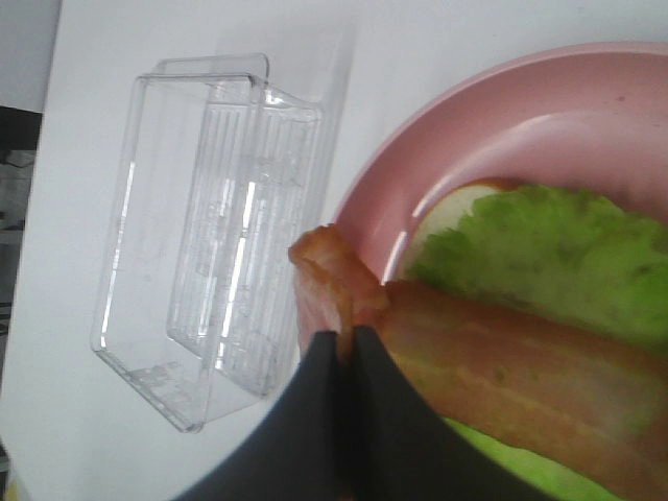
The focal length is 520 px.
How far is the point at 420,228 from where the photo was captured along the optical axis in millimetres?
215

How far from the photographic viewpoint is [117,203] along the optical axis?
34.6 cm

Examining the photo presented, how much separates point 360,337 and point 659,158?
0.408 ft

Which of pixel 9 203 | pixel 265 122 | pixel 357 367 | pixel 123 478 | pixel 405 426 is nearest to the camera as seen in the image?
pixel 405 426

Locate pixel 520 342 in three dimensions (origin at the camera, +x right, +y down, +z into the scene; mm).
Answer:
(61, 36, 171)

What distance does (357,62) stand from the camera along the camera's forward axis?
0.274 metres

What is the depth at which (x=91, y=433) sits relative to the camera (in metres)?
0.457

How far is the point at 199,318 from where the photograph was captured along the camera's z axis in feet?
1.160

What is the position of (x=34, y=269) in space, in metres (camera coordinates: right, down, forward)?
(-0.334, 0.043, 0.589)

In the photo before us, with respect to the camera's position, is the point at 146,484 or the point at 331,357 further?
the point at 146,484

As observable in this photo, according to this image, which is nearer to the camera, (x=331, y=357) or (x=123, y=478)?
(x=331, y=357)

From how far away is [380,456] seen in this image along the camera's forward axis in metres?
0.071

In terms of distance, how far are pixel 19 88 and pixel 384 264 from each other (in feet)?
1.833

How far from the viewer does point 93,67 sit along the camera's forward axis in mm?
518

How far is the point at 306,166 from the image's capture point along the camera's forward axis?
29.4cm

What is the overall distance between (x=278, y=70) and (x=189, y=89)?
7.5cm

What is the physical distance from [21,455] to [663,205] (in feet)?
2.127

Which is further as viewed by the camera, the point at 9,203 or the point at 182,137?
the point at 9,203

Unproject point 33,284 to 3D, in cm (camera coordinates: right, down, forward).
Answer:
(-33.5, 5.9, 58.8)

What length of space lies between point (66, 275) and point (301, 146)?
0.351 metres

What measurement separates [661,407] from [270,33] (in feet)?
0.924

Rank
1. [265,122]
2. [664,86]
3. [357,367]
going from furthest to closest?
[265,122], [664,86], [357,367]

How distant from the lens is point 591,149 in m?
0.184
